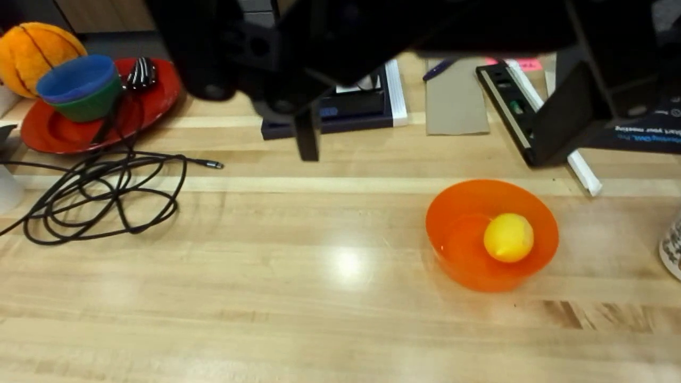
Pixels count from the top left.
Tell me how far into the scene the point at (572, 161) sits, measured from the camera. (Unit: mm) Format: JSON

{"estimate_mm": 398}

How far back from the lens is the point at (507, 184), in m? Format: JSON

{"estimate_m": 0.360}

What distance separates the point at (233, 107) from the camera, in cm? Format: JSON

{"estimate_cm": 52.5}

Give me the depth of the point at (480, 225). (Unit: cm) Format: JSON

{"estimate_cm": 36.6}

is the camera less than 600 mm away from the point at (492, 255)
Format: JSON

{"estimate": true}

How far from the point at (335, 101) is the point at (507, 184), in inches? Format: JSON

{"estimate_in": 8.7}

